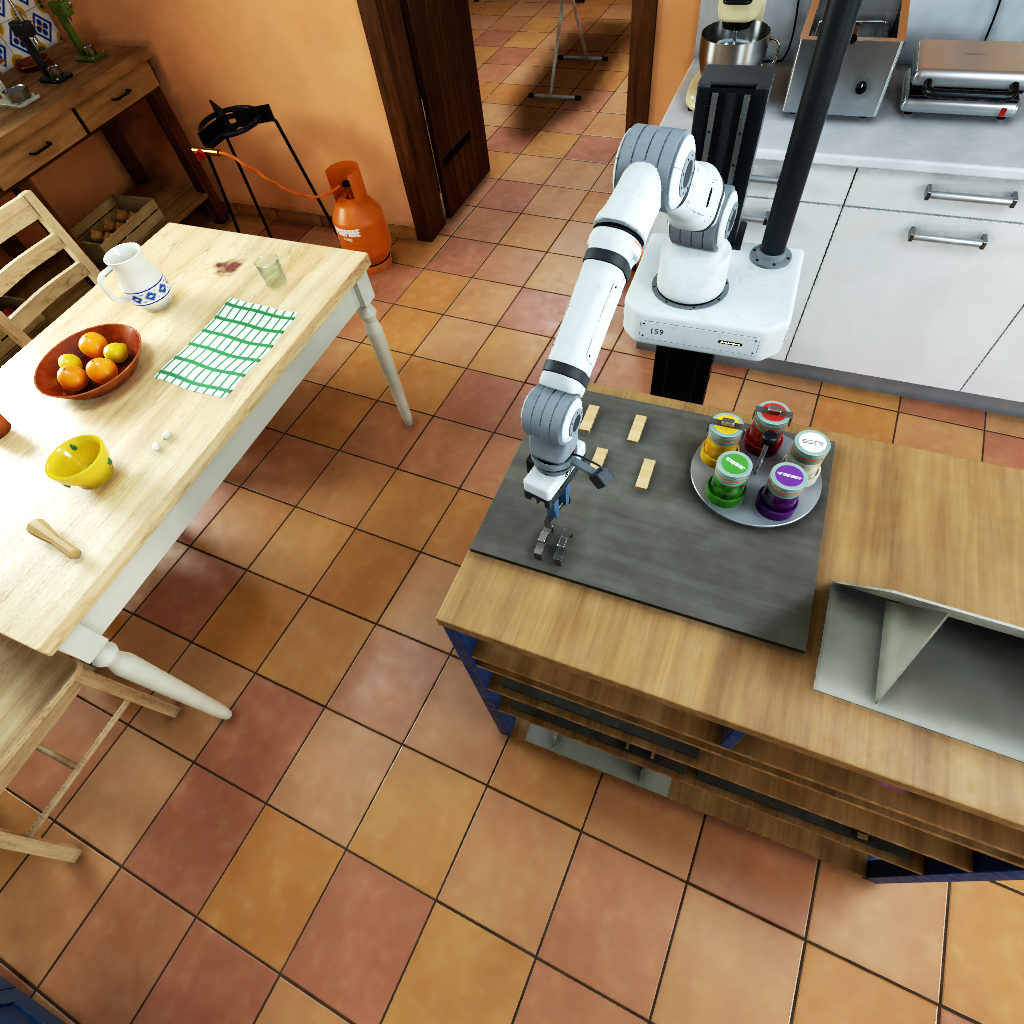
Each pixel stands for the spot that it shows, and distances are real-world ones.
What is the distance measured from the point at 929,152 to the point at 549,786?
208.2 cm

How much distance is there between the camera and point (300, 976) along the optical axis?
1486 mm

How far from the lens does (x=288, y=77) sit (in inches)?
109.09

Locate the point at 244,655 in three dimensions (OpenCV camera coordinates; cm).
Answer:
(-91.7, 49.2, 198.9)

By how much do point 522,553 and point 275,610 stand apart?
1367 mm

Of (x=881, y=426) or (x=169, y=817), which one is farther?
(x=881, y=426)

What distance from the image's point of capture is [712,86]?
1.182m

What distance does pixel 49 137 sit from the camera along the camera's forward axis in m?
2.613

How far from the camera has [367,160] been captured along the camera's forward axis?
2.975m

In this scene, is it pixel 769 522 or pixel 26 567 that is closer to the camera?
pixel 769 522

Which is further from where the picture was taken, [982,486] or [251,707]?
[251,707]

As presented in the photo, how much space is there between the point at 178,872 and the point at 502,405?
6.343 feet

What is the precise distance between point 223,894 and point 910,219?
278.6 centimetres

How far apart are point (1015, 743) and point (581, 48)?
5.314 m

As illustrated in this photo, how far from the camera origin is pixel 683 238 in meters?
1.148

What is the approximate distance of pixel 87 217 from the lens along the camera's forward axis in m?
3.179

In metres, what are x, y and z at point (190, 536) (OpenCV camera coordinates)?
(-1.270, 0.097, 2.292)

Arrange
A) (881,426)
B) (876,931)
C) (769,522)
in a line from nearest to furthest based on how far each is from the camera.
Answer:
(769,522), (876,931), (881,426)

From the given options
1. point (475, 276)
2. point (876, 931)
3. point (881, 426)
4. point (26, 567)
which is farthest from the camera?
point (475, 276)

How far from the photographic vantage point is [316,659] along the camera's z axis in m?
1.953

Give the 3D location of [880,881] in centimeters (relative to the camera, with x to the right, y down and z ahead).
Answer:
(90.1, 90.3, 141.9)

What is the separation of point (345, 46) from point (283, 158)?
80.3 cm

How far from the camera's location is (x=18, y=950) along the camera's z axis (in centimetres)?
158.3
